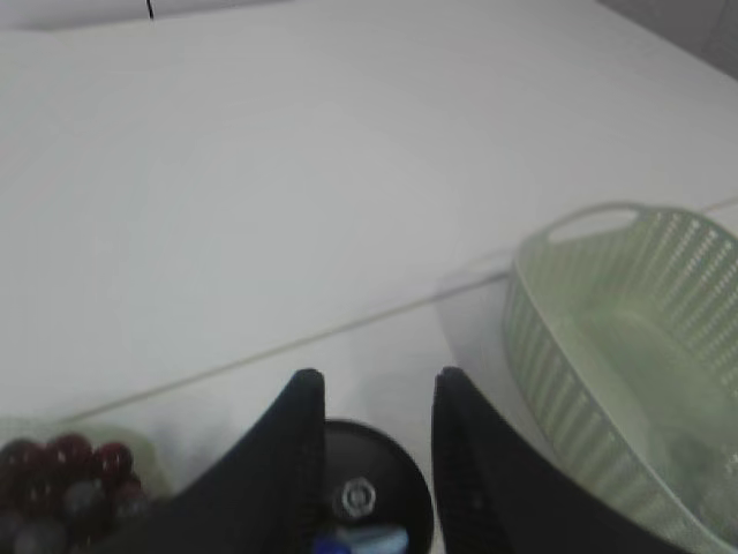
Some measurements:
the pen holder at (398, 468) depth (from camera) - 237 mm
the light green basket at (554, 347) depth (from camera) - 298 mm
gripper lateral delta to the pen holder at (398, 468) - 9 mm right
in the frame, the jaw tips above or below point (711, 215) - below
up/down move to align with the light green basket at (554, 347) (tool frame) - 78 mm down
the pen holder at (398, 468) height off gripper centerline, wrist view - 93 mm down
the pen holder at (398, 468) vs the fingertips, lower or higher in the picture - lower
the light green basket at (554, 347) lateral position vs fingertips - 93 mm right
